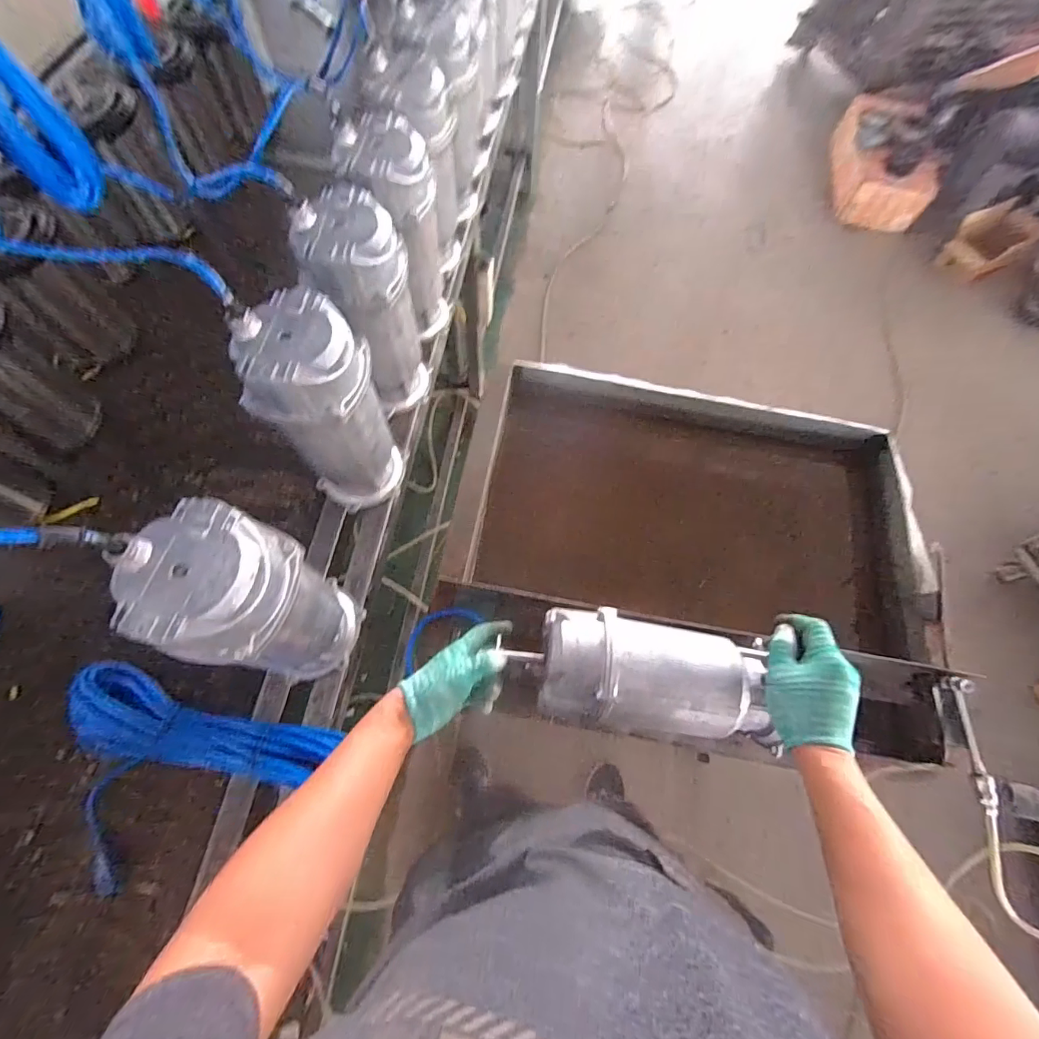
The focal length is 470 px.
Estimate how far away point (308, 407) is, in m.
0.558
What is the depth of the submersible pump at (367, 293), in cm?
68.3
